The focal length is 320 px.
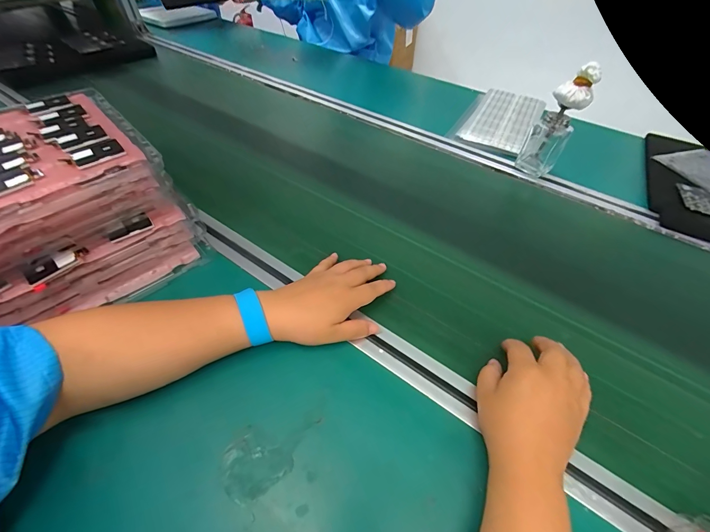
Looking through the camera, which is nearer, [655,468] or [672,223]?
[655,468]

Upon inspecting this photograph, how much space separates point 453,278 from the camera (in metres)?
0.438

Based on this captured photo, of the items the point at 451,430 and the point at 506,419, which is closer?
the point at 506,419

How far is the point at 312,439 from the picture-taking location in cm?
29.5

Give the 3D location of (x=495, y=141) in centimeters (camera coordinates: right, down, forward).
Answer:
(27.9, -24.7, 64.3)

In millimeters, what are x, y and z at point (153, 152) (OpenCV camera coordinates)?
(-228, -129, 368)

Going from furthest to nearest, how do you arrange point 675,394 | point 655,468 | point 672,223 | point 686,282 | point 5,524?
point 672,223
point 686,282
point 675,394
point 655,468
point 5,524

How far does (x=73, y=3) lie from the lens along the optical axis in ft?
3.815

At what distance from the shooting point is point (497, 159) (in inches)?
24.87

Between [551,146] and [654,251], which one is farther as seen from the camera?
[551,146]

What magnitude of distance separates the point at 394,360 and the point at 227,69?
3.170ft

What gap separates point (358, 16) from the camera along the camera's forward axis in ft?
3.644

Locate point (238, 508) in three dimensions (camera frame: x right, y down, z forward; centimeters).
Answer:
(-9.4, 19.7, 26.4)

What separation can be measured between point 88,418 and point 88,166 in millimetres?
244

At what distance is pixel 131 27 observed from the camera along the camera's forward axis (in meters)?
1.077

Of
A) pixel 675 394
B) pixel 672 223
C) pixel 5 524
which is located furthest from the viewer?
pixel 672 223

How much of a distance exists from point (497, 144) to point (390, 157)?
0.214 metres

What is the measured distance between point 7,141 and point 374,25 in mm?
1143

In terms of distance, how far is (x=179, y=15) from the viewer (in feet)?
3.711

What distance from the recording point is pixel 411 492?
275mm

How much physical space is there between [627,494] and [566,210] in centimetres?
42.4

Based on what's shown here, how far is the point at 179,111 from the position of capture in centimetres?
74.8

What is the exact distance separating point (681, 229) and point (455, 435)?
51.3cm
